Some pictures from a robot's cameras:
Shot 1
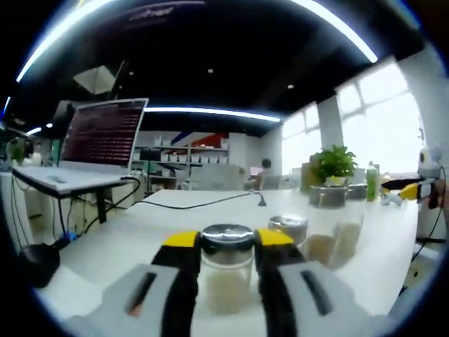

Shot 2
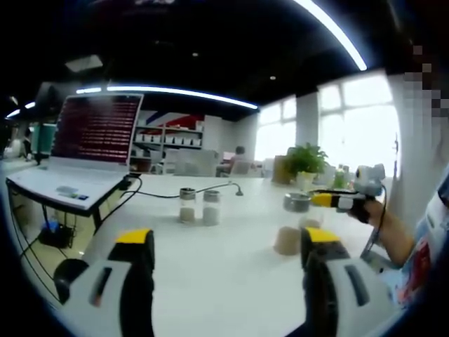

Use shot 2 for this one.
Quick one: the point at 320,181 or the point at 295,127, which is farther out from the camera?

the point at 295,127

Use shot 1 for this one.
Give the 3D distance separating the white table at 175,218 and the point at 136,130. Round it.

28 centimeters

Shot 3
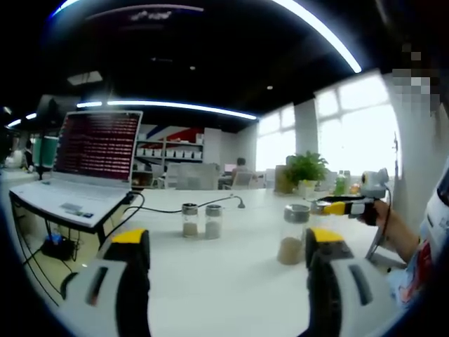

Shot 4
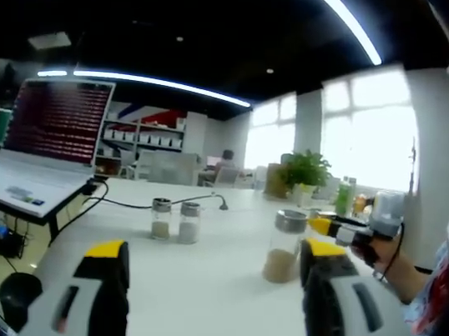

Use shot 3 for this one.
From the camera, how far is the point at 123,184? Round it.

33 centimeters

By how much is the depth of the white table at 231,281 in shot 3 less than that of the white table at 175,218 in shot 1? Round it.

21 centimeters

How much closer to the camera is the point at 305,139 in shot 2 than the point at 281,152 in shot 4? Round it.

68 centimeters

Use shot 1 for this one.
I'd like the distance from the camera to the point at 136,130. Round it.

35 centimeters

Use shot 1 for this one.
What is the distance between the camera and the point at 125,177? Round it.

29 centimeters

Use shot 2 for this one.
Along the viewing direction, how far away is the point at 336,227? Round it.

35 centimeters

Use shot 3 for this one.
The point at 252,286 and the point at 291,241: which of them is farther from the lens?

the point at 291,241

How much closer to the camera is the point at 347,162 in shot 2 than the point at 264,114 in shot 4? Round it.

220 centimeters

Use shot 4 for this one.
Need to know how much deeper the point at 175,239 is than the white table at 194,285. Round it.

15 centimeters

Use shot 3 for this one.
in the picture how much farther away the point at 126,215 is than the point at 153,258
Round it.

19 centimeters

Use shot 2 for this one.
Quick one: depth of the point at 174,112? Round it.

507 centimeters

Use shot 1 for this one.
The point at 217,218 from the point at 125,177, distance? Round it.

29 centimeters

